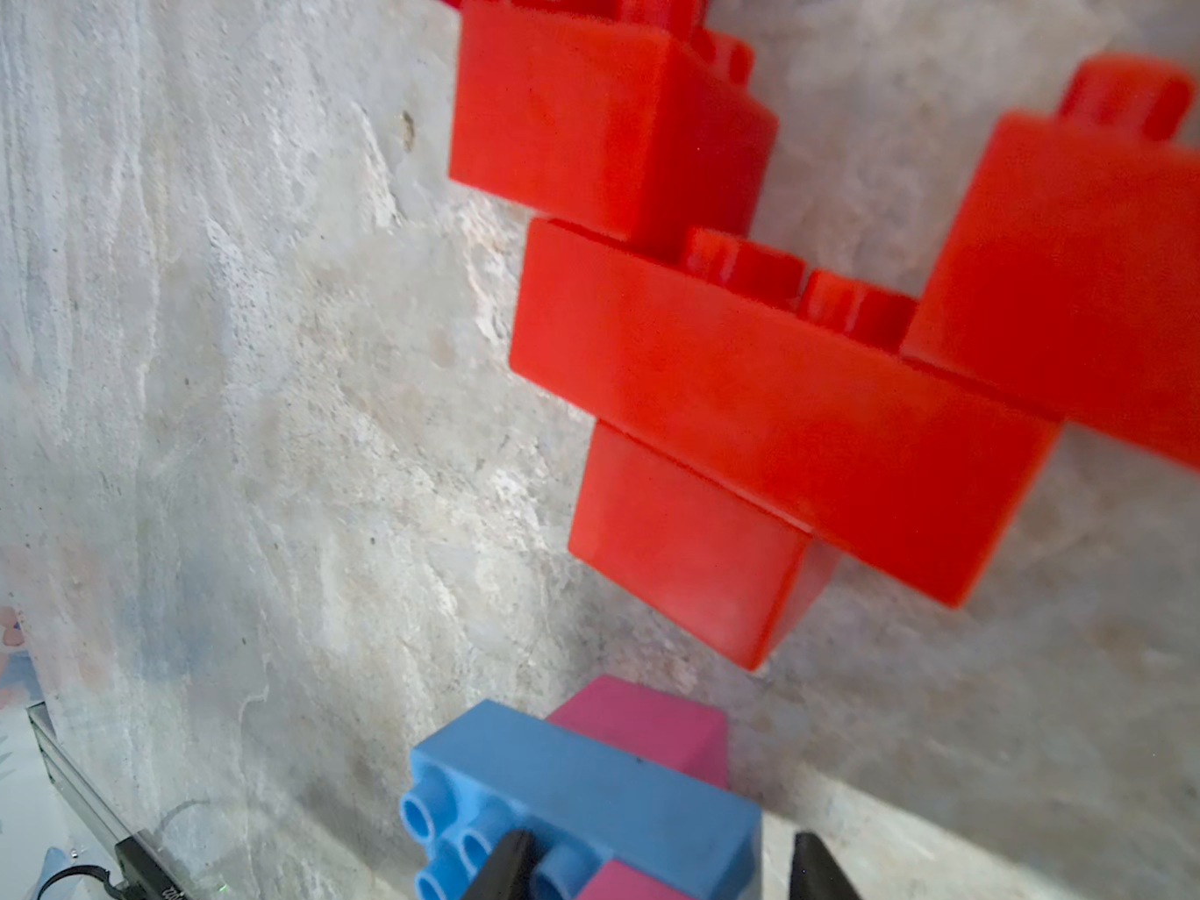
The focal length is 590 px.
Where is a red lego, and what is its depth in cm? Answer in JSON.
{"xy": [612, 125], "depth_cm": 6.6}
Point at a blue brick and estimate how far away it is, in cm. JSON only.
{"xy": [501, 773], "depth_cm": 10.1}
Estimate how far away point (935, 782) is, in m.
0.098
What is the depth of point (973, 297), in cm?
5.2
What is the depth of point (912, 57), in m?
0.075
